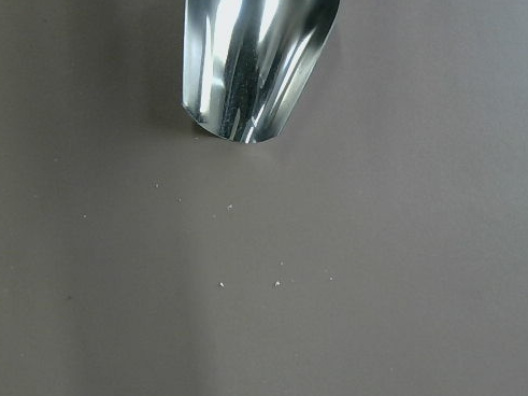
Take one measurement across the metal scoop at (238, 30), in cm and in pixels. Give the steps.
Physical size ≈ 9.3 cm
Opposite edges: (184, 28), (329, 34)
Size in pixels = sqrt((329 - 184)^2 + (34 - 28)^2) = 145 px
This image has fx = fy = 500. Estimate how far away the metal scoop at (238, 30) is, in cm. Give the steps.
Distance = focal length * physical size / size in pixels = 500 * 9.3 / 145 = 32.1 cm
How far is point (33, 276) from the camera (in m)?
0.346
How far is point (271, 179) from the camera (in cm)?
35.3
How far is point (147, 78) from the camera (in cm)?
34.8
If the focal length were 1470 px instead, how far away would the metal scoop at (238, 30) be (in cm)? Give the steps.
Distance = focal length * physical size / size in pixels = 1470 * 9.3 / 145 = 94.3 cm
